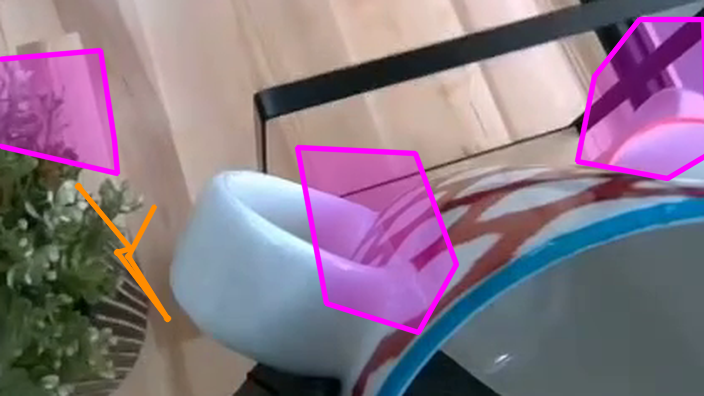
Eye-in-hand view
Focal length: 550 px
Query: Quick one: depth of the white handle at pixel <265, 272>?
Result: 81 millimeters
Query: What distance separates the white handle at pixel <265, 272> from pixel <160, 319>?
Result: 272 millimeters
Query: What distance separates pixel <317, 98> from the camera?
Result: 186 millimeters
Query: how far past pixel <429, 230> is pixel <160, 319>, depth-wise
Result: 232 millimeters
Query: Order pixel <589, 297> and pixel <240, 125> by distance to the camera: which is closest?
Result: pixel <589, 297>
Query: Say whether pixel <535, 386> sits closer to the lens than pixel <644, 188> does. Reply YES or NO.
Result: NO
